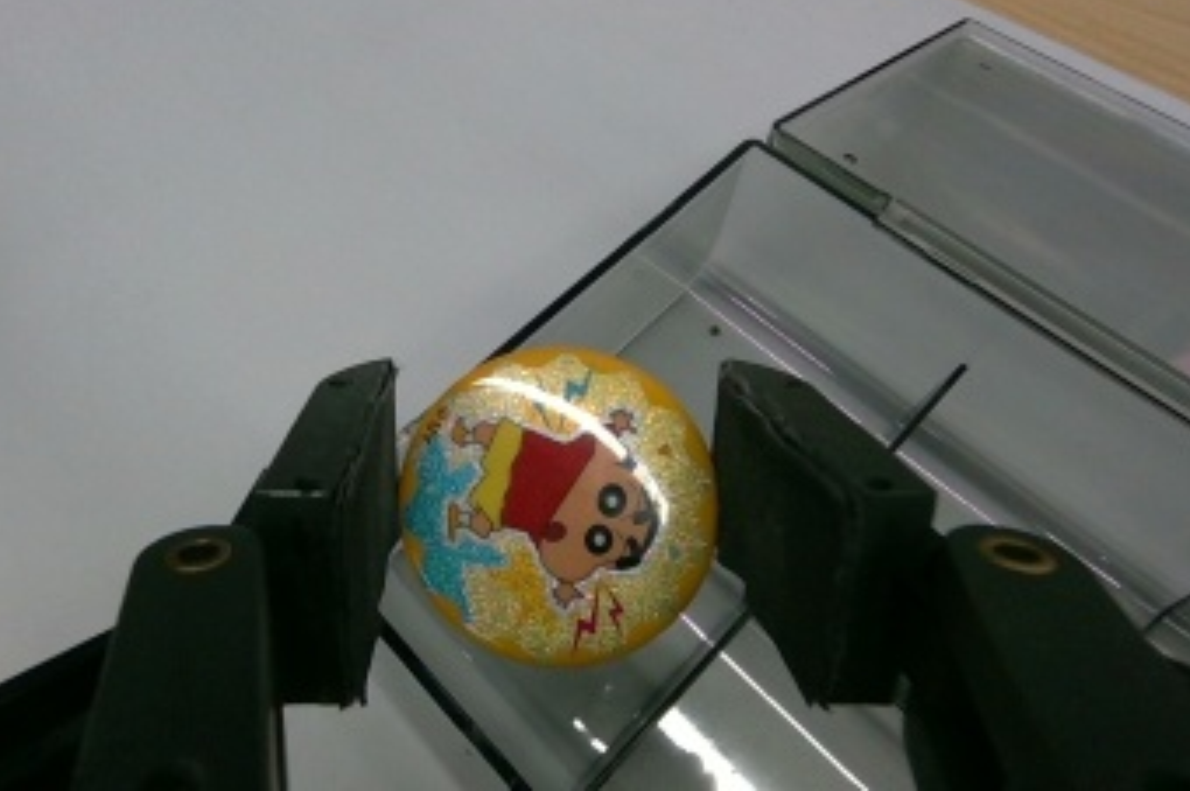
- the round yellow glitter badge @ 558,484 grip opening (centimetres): 3.9
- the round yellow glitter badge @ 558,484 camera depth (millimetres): 91
